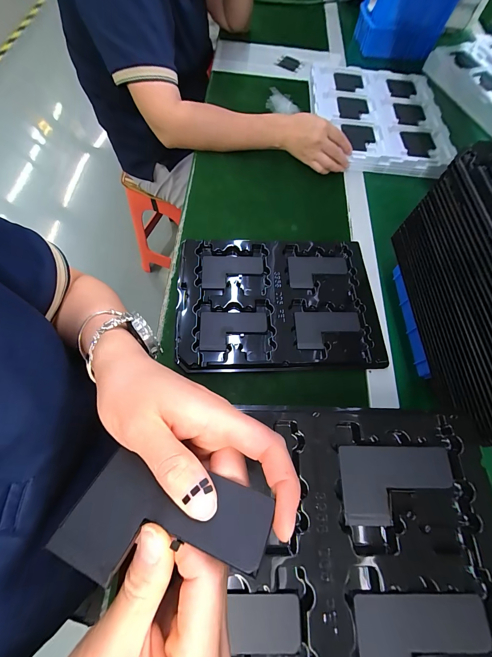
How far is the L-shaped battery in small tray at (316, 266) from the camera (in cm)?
43.5
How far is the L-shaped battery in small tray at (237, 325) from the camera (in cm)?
38.5
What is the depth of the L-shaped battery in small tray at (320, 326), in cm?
39.5
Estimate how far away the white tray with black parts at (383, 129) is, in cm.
60.2
